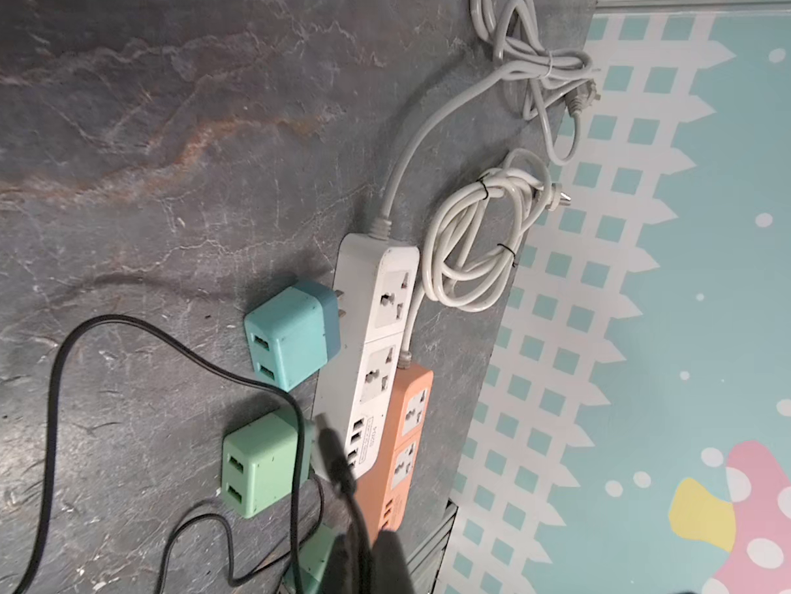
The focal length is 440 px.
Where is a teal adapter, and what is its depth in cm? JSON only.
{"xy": [290, 335], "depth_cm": 21.4}
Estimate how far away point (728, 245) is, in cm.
52.7
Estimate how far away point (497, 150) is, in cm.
42.1
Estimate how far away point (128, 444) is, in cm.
18.8
